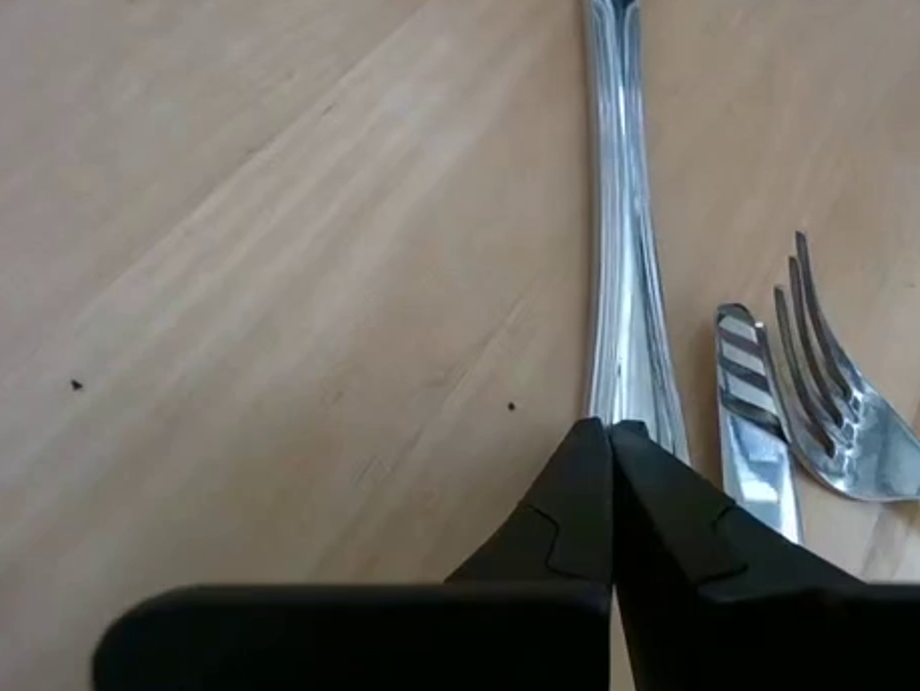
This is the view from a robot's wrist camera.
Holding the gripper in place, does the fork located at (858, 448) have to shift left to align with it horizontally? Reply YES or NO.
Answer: YES
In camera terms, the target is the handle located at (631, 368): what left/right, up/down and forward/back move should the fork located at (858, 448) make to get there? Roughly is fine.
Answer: 5cm left; 2cm up; 2cm back
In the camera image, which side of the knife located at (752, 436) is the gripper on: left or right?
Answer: left
